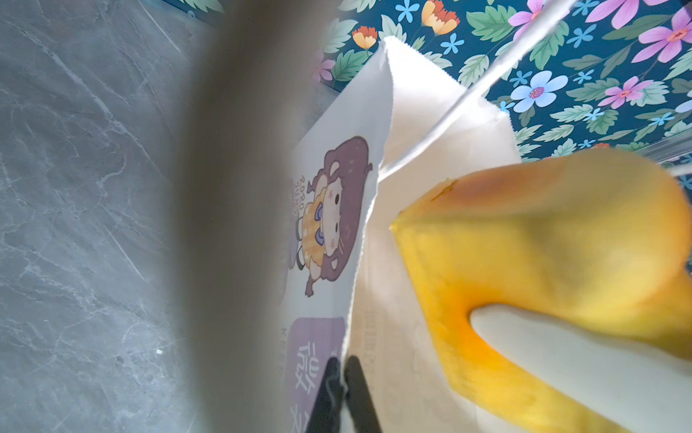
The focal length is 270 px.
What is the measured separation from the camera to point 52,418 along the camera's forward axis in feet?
0.731

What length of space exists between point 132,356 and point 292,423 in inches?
8.66

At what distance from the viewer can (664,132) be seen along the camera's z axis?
555mm

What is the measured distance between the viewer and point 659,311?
0.071 m

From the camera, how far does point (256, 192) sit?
36.2 cm

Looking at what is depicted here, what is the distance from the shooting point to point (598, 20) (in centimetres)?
37.9

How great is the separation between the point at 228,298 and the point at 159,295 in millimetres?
66

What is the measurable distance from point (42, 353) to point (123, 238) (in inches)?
4.12

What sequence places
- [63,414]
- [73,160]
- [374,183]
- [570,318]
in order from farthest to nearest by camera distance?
[73,160] → [63,414] → [374,183] → [570,318]

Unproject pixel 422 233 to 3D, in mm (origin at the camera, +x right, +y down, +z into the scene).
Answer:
(32, 7, 112)

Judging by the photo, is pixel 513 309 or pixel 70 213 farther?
pixel 70 213

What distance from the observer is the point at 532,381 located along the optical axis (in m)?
0.109

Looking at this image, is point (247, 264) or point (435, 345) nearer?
point (435, 345)

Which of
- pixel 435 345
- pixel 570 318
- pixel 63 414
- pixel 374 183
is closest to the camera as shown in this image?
pixel 570 318

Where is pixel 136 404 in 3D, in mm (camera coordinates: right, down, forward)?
(-191, 160, 248)

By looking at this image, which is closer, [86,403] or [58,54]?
[86,403]

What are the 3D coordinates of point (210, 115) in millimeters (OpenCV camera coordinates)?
(-180, -126, 364)

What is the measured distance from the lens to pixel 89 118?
297 mm

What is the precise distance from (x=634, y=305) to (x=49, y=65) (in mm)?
486

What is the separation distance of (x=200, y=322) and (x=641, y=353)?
328 millimetres

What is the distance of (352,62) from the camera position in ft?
1.514

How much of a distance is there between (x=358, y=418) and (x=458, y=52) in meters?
0.499

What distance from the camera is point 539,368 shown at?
9.0 cm
